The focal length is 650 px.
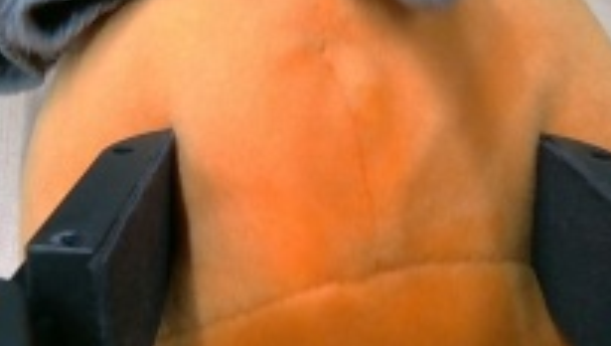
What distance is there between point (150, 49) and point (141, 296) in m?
0.036

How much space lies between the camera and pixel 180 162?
0.087 meters

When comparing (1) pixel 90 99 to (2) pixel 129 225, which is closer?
(2) pixel 129 225

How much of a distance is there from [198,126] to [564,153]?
0.160 ft

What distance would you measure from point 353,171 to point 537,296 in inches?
1.22

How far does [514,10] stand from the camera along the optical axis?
0.306ft

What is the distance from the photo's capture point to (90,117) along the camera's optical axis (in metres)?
0.095

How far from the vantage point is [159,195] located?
81mm

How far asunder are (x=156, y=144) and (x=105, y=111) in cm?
1.3

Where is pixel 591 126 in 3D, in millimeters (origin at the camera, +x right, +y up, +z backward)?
(42, 7, -95)

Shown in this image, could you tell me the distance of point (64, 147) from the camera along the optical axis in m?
0.097

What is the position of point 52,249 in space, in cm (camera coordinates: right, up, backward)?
(-2.5, -0.7, -6.4)

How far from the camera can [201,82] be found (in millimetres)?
87

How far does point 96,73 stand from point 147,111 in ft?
0.041

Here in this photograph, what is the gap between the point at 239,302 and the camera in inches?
3.23

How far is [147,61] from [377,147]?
35 mm

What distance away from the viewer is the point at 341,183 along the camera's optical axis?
0.082m

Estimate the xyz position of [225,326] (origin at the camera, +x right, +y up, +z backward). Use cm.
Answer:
(-1.0, -1.9, -8.2)

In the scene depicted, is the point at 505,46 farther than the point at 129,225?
Yes

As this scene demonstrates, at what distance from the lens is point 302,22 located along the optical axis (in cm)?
9.5
